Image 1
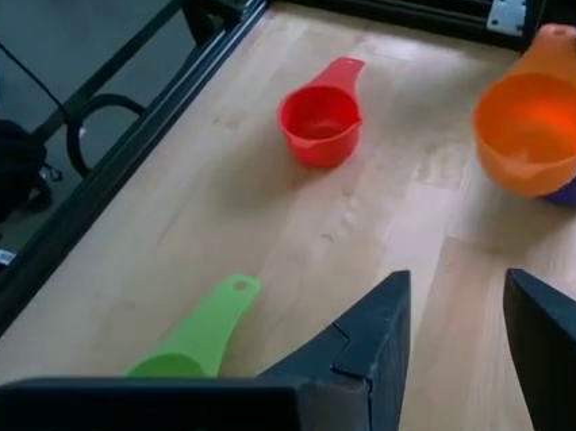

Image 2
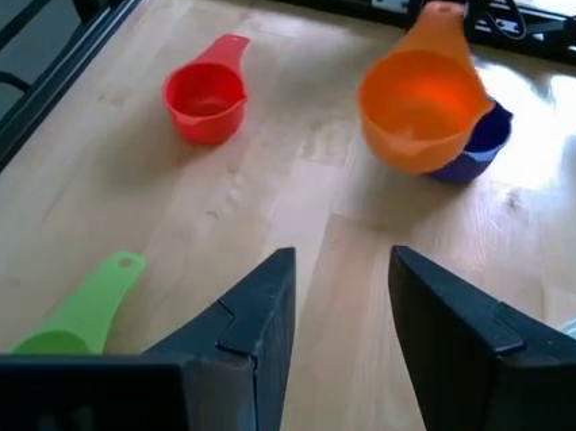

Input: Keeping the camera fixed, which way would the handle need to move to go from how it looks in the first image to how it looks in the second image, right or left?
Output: left
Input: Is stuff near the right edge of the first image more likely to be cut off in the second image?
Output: no
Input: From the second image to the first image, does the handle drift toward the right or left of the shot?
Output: right
